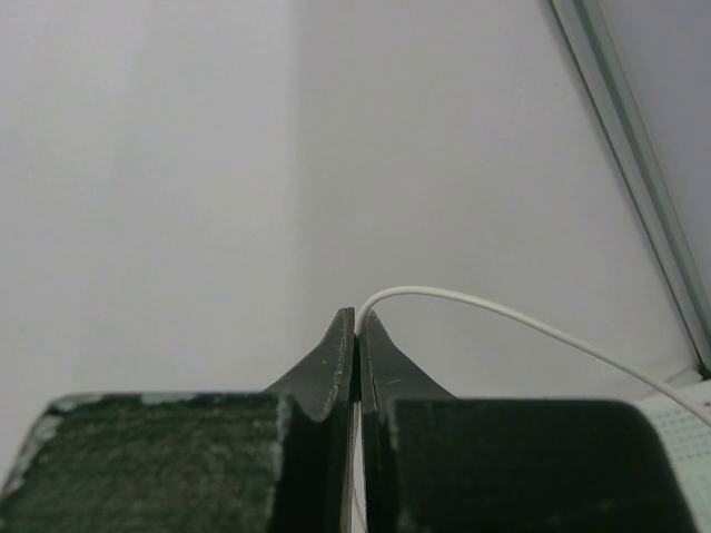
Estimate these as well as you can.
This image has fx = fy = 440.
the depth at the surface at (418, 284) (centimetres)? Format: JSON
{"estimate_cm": 49.1}
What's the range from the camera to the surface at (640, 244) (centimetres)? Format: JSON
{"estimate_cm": 52.0}
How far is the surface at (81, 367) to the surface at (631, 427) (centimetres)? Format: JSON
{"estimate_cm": 54.2}
